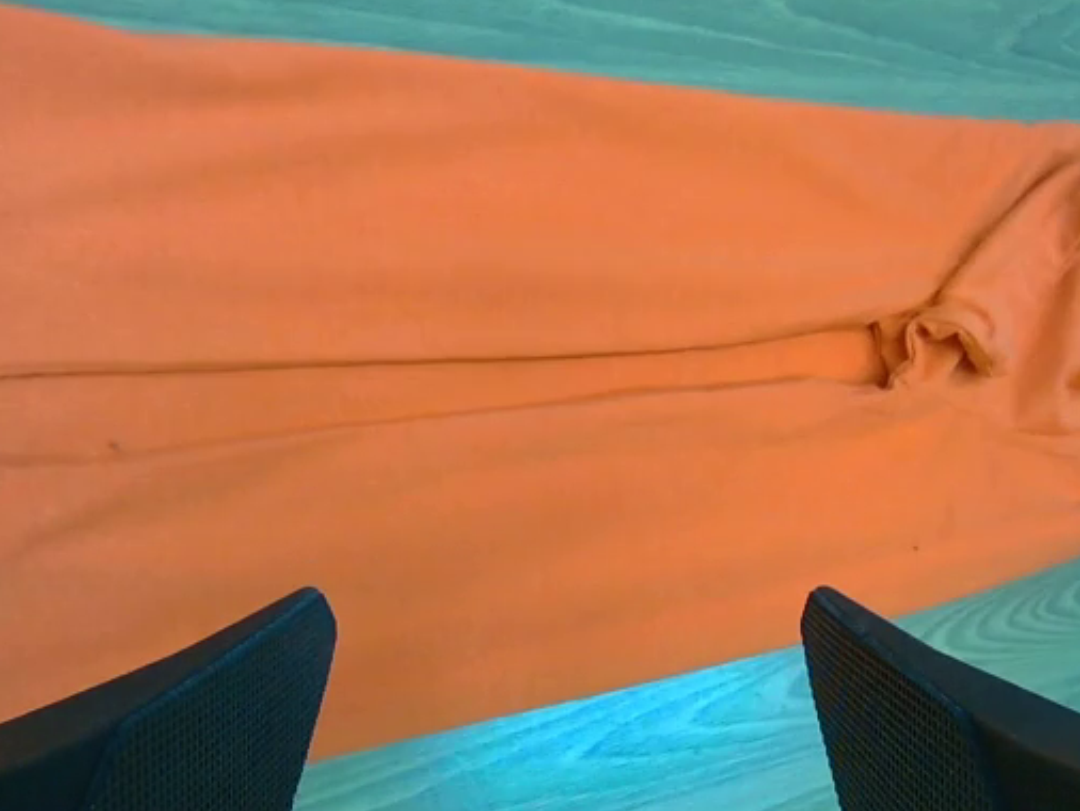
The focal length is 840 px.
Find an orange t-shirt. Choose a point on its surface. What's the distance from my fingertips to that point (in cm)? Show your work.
Where the fingertips would meet: at (560, 611), depth ≈ 14.9 cm
Orange t-shirt: at (560, 368), depth ≈ 29.6 cm
Ahead = object depth - fingertip depth = 29.6 - 14.9 = 14.7 cm
Right of the fingertips ≈ -0.7 cm
Down from the fingertips ≈ -6.7 cm
Total distance = sqrt(ahead^2 + right^2 + down^2) = sqrt(14.7^2 + (-0.7)^2 + (-6.7)^2) = 16.2 cm
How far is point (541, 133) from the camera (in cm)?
29.1
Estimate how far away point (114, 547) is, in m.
0.242
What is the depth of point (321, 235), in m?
0.266
